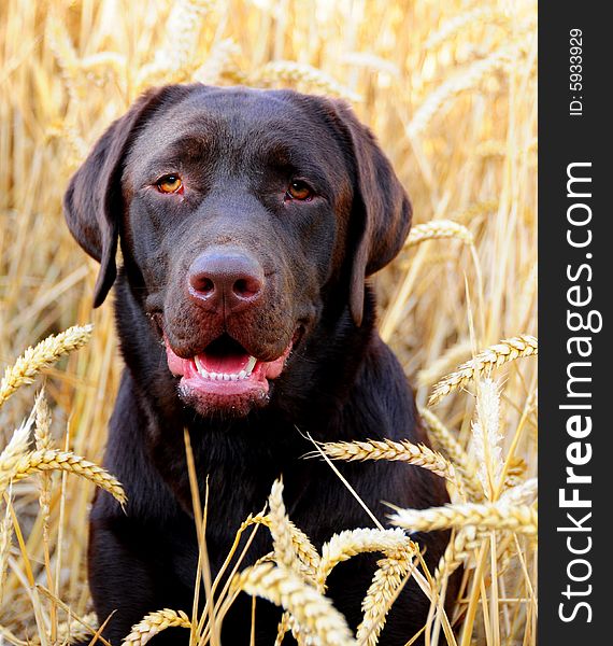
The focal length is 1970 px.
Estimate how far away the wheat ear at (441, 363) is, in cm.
129.6
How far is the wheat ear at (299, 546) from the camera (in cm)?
92.0
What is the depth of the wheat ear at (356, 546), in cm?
87.6
